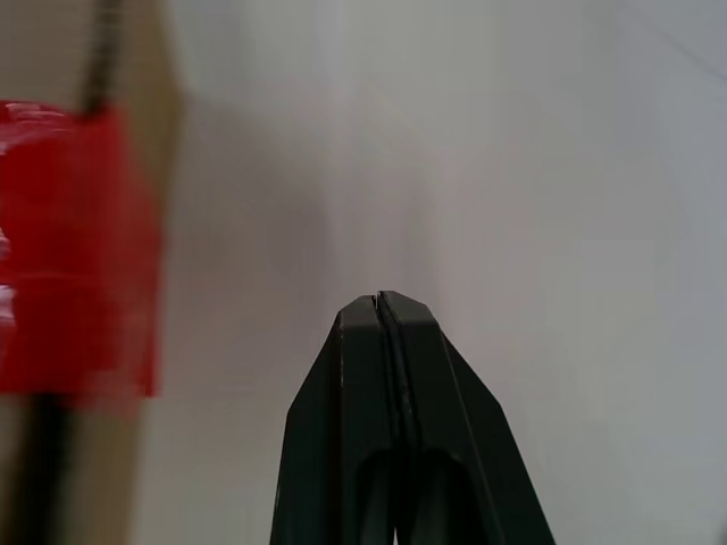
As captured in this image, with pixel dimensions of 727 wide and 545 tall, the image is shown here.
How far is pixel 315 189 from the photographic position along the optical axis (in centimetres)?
14.1

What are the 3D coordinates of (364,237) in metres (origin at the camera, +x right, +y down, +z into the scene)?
(0.002, -0.010, 0.140)

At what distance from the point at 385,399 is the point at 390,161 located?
104 millimetres

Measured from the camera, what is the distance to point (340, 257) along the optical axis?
0.444 feet

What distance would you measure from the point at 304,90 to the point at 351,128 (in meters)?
0.021

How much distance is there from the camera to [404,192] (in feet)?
0.484

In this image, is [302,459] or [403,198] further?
[403,198]

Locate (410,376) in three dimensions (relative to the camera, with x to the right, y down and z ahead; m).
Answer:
(0.008, 0.015, 0.064)

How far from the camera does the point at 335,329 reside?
7.2 centimetres

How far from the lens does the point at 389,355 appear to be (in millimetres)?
68

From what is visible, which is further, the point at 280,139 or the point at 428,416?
the point at 280,139

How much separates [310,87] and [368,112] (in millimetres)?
21

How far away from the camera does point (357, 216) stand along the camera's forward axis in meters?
0.141

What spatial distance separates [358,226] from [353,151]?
2.7 cm

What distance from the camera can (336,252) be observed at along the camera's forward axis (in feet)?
0.445

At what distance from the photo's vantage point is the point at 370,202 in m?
0.144
